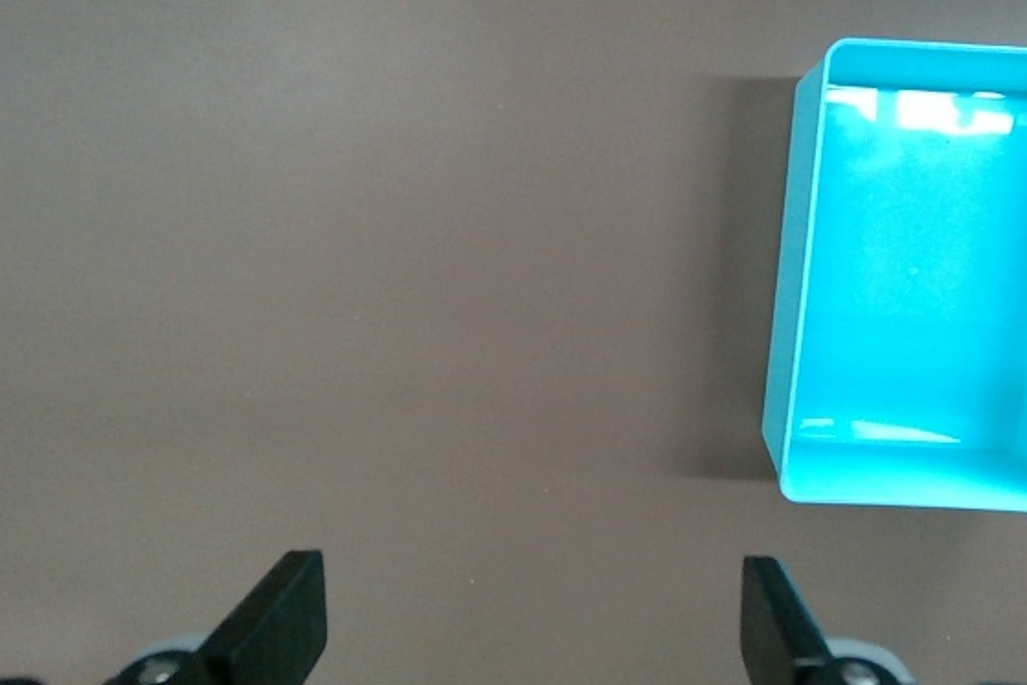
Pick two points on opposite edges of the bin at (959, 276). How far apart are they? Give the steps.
Physical size: about 31.7 cm
Edge pixels: (955, 507), (979, 46)
Size in the image = sqrt((979 - 955)^2 + (507 - 46)^2) = 462 px
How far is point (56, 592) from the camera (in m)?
0.640
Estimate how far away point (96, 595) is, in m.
0.641
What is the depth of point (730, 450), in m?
0.610
